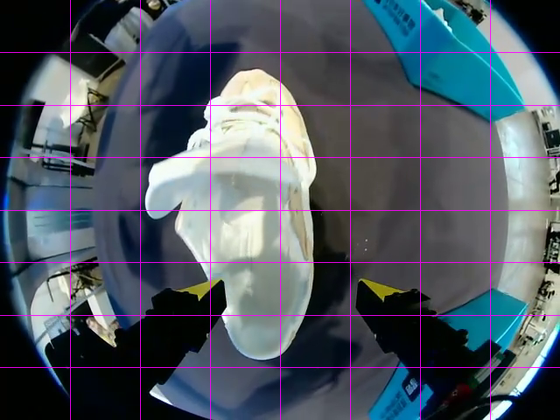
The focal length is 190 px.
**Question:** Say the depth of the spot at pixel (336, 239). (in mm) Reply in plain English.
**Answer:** 216mm, roughly.

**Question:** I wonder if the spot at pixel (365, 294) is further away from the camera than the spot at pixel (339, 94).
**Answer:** no

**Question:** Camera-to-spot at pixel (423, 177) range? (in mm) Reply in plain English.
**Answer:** Approximately 210mm.

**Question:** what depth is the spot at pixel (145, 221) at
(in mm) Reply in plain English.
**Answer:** Depth: 220mm.

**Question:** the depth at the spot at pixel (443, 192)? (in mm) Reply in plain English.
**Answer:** That's 210mm.

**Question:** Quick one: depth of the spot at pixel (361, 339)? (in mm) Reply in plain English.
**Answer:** 222mm or so.

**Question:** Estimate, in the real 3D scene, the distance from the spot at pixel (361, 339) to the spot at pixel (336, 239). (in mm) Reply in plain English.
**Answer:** Close to 173mm.

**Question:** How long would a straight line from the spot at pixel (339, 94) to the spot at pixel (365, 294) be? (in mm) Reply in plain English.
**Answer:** That's roughly 239mm.

